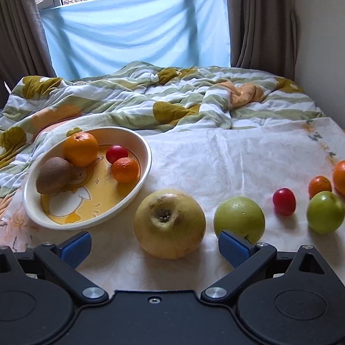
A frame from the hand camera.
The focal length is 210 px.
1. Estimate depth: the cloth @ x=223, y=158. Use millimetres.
291 mm
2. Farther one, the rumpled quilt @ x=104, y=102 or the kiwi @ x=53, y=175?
The rumpled quilt
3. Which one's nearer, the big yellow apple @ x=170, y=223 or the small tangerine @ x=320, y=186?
The big yellow apple
